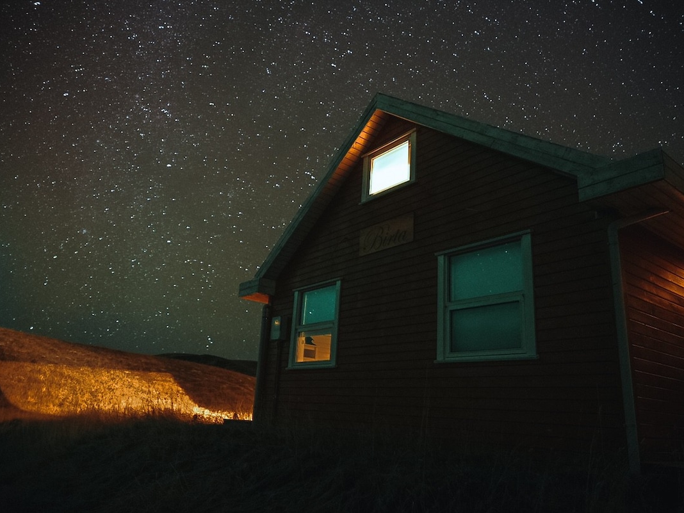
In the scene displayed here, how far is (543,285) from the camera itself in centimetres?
695

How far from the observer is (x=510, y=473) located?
17.0 ft

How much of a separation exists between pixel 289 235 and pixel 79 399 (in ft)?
41.8

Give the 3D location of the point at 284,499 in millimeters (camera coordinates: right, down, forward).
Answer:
(-577, 2426, 5152)

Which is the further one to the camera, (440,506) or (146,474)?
(146,474)

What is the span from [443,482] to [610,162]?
3.98 metres

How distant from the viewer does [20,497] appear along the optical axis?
669 centimetres

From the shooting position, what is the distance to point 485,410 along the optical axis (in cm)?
721

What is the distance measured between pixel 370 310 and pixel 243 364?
40.1m

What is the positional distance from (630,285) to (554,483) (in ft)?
9.00

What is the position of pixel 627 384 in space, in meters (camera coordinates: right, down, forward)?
(3.21, 1.44, 5.78)

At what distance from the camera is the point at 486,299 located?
7.62 metres

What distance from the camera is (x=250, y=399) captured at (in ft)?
78.7

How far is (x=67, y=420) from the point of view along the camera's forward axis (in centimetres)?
1315

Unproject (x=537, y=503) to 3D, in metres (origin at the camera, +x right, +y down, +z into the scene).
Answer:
(1.63, 2.06, 4.31)

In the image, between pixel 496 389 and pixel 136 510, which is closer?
pixel 136 510

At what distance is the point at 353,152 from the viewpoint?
11030mm

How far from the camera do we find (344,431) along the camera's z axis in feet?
27.8

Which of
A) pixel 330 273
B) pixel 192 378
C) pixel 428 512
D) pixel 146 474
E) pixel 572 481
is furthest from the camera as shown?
pixel 192 378

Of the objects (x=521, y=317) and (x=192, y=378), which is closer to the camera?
(x=521, y=317)

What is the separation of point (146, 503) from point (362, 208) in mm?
6749

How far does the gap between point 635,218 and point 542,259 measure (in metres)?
1.28

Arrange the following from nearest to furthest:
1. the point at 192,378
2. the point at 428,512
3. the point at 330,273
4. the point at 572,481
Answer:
1. the point at 428,512
2. the point at 572,481
3. the point at 330,273
4. the point at 192,378
